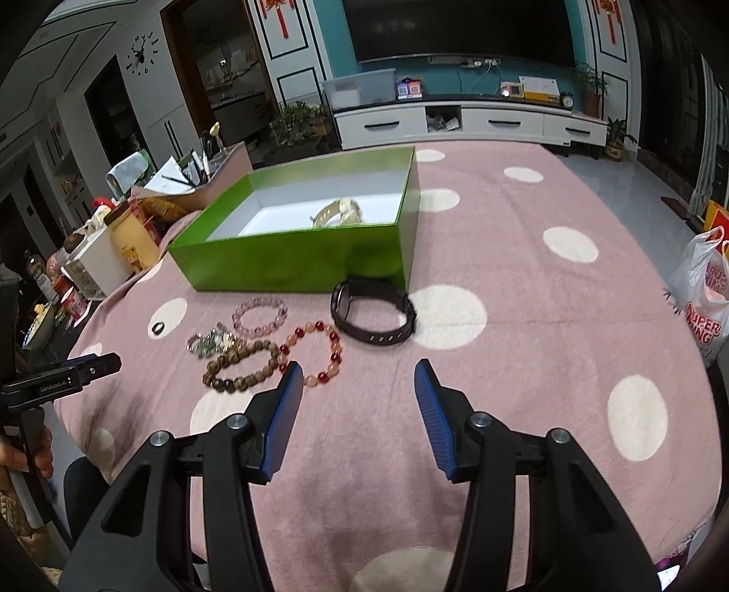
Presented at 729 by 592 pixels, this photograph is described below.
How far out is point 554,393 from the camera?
0.152 m

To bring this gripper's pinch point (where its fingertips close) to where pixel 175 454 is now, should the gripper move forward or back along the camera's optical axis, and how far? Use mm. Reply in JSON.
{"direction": "back", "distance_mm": 70}

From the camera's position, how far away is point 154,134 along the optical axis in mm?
1996

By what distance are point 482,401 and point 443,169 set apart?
0.397m

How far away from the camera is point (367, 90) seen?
57.99 inches

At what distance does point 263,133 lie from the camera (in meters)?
3.222

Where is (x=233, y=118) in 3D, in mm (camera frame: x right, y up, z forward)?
(-1519, 2116, 2612)

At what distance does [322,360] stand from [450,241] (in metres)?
0.183

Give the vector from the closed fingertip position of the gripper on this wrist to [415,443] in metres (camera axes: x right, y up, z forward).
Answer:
(0.033, -0.056, 0.027)

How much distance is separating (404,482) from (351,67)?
2.284 meters

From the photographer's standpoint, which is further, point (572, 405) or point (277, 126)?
point (277, 126)

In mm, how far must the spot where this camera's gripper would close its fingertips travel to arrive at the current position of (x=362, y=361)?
81

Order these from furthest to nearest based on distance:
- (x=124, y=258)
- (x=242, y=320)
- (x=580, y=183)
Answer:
(x=124, y=258) → (x=580, y=183) → (x=242, y=320)

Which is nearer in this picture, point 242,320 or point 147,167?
point 242,320

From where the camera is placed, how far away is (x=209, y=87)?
8.796 ft

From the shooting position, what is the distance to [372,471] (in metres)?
0.149

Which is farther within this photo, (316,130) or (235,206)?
(316,130)

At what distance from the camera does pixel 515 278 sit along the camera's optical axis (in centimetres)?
23.3

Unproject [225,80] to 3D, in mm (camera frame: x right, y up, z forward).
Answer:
(-1969, 3145, 2831)

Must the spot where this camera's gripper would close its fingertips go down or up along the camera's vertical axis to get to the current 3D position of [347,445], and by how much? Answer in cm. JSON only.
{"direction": "down", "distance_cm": 6.1}

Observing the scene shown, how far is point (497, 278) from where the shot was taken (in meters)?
0.238

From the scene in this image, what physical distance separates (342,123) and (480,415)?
77.34 inches

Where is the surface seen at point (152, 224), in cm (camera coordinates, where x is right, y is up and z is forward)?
(-45.4, 15.5, 47.4)

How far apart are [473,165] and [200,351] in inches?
19.56

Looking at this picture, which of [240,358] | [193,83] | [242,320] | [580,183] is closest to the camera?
[240,358]

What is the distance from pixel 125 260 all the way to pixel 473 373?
62.0cm

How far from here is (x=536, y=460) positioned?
0.059m
